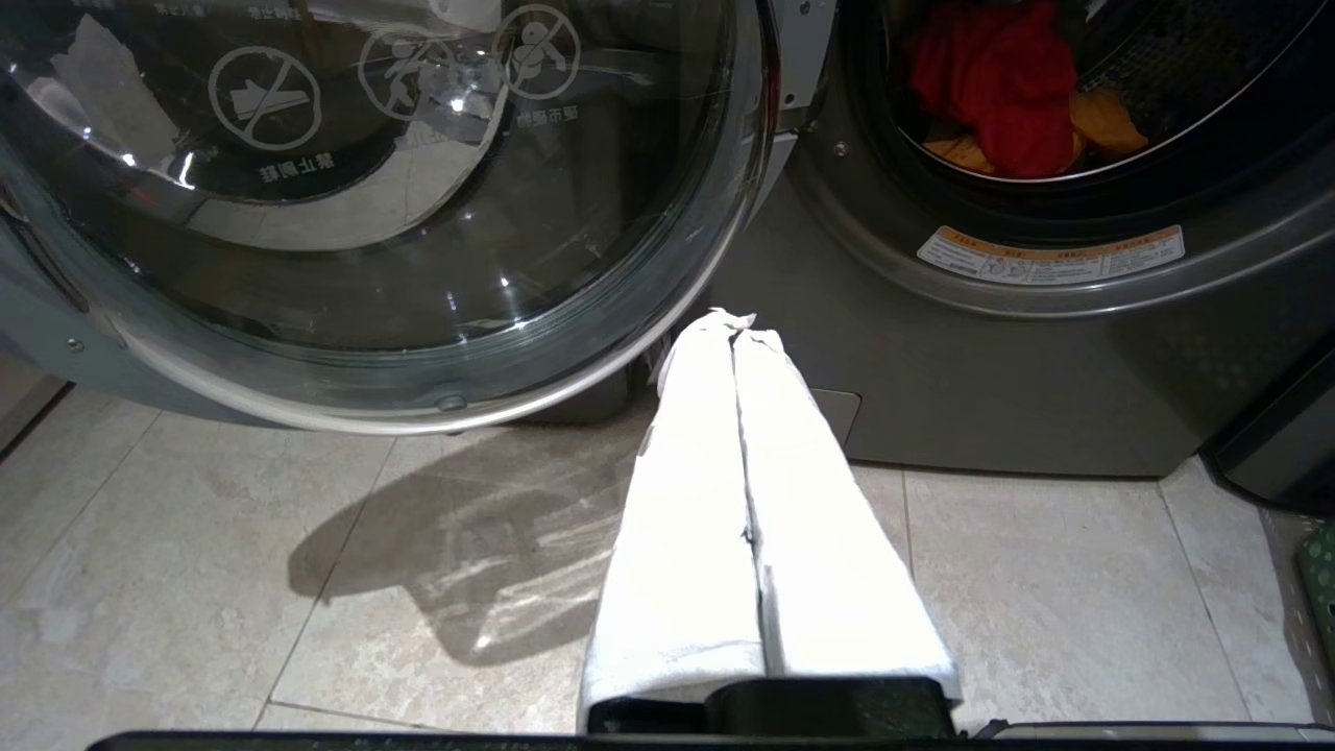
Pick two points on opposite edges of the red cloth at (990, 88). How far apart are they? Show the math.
Real span ≈ 16.5 cm
Edges: (912, 88), (1074, 88)
Span in the image = 1074 - 912 = 162 px
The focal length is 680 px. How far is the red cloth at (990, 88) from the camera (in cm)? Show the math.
Depth = focal length * real span / span in the image = 680 * 16.5 / 162 = 69.3 cm
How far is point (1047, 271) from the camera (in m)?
0.66
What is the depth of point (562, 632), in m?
0.74
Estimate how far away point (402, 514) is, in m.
0.83
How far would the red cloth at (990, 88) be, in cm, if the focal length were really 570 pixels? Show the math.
Depth = focal length * real span / span in the image = 570 * 16.5 / 162 = 58.1 cm
